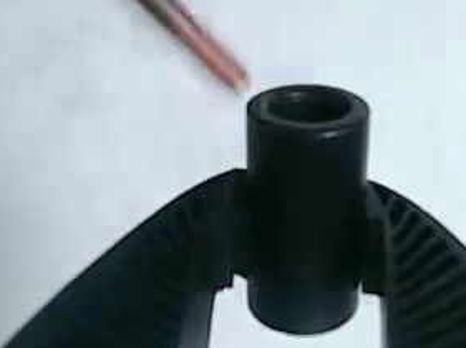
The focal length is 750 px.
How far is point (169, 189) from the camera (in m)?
0.258
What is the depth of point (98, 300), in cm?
9.9
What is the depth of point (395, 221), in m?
0.127
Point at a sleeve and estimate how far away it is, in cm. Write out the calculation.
Pixel: (307, 176)
Edge pixels: (309, 85), (309, 335)
Span in the image = 335 - 85 = 250 px
Actual span: about 4.4 cm
Distance = focal length * actual span / span in the image = 750 * 4.4 / 250 = 13.2 cm
